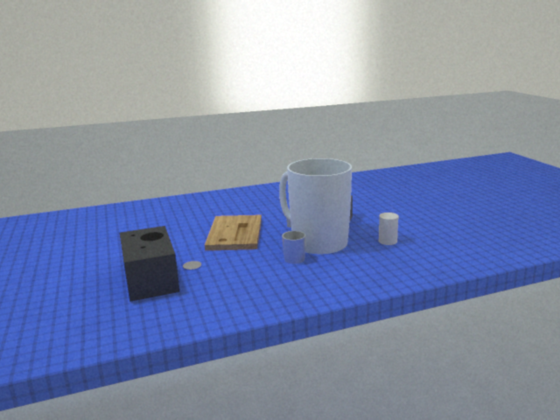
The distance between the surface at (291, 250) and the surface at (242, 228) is 6 in.
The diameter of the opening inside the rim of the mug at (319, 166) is 3 in.
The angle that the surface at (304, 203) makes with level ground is 88°.
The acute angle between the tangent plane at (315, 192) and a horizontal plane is 89°.
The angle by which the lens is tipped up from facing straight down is 69°.
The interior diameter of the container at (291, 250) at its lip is 1 in.
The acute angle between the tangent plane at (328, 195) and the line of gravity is 1°.
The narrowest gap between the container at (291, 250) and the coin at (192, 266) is 4 in.
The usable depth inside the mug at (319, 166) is 4 in.
